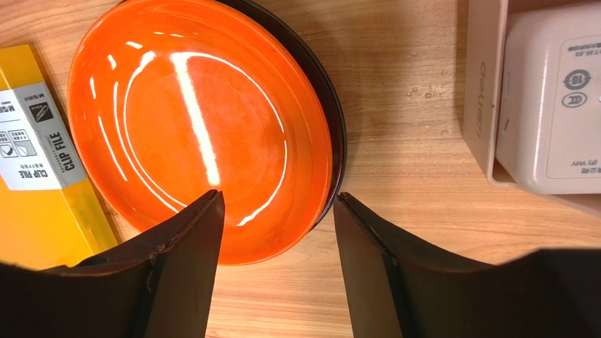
Should a rope on the white box at [554, 105] be pulled rightwards to centre it in the frame? no
Which side edge of the frame is the white box at [554, 105] closest to: right or left? right
